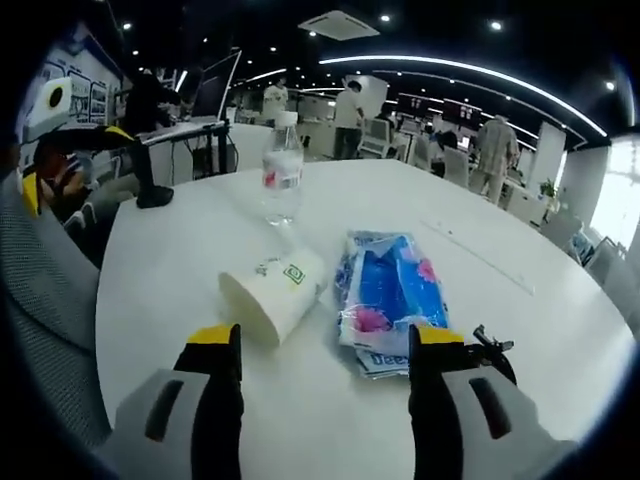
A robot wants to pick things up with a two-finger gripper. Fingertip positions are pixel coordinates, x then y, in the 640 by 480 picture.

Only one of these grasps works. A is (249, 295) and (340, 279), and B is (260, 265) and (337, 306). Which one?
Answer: B

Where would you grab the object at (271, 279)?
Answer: [[215, 284], [301, 328]]

